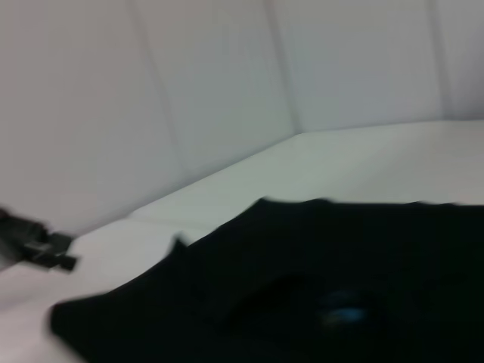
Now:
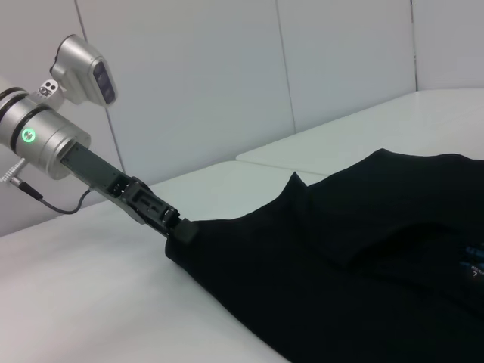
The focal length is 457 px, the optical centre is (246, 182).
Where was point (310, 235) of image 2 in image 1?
[189, 298]
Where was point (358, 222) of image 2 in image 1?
[234, 279]
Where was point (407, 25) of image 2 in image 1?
[282, 76]
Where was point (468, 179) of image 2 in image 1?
[331, 224]
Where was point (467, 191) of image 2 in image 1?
[329, 237]
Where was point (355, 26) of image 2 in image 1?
[233, 80]
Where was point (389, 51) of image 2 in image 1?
[268, 100]
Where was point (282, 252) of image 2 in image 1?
[160, 321]
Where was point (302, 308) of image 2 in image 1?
out of view
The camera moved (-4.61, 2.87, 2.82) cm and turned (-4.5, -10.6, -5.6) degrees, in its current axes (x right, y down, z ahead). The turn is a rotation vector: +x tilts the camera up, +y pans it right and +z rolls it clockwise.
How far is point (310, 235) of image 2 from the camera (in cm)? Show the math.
In image 1: (189, 298)
Lens distortion: small
With the camera's turn undone = (189, 298) rotated by (4.5, 10.6, 5.6) degrees = (265, 258)
Shift in x = 265 - 310 = -45 px
Pixels from centre = 265 - 246 = 19 px
Depth = (focal length * move right - pixels from centre * move ahead) / shift = (457 * (-4.61) - 19 * 2.82) / (-45) = (-2106.77 - 53.58) / (-45) = -2160.35 / (-45) = 48.0 cm
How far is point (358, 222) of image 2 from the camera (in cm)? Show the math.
In image 1: (234, 279)
Lens distortion: small
With the camera's turn undone = (234, 279) rotated by (4.5, 10.6, 5.6) degrees = (311, 245)
Shift in x = 311 - 358 = -47 px
Pixels from centre = 311 - 246 = 65 px
Depth = (focal length * move right - pixels from centre * move ahead) / shift = (457 * (-4.61) - 65 * 2.82) / (-47) = (-2106.77 - 183.3) / (-47) = -2290.07 / (-47) = 48.7 cm
